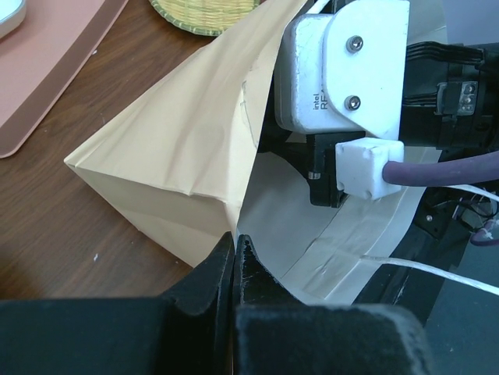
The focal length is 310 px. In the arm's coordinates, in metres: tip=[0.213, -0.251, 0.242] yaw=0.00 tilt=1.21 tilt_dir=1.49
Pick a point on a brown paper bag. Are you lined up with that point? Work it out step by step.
Brown paper bag: at (170, 162)
Going straight down, the gripper lands at: (204, 278)
Error right in the picture ≈ -0.036 m
Error up in the picture ≈ 0.036 m
Picture right, in the arm's axes = (cos(yaw), sin(yaw)) = (cos(0.00), sin(0.00)) = (1.000, 0.000)
Picture up, in the arm's axes = (-sin(yaw), cos(yaw)) = (0.000, 1.000)
Move = error right × picture right + error up × picture up = -0.036 × (1.000, 0.000) + 0.036 × (0.000, 1.000) = (-0.036, 0.036) m
Goal = tip + move = (0.213, -0.251) + (-0.036, 0.036) = (0.177, -0.215) m
Distance to move = √((-0.036)² + 0.036²) = 0.051 m
Lined up (within 0.02 m)? 0.051 ≥ 0.02, so no
